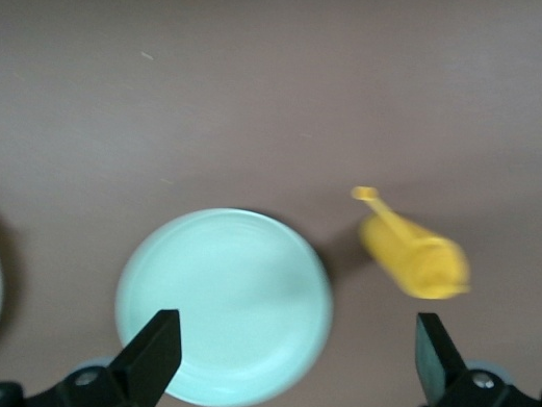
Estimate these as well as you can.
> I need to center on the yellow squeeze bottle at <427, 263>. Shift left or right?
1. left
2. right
2
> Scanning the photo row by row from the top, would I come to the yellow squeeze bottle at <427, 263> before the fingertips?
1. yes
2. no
1
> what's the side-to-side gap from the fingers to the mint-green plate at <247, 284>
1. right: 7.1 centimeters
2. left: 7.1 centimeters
2
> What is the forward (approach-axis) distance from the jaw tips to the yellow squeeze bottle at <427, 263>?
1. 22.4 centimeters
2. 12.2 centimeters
2
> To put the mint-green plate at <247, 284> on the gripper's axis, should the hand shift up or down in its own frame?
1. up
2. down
2
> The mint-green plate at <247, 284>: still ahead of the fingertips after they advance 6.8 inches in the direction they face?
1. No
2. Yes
2
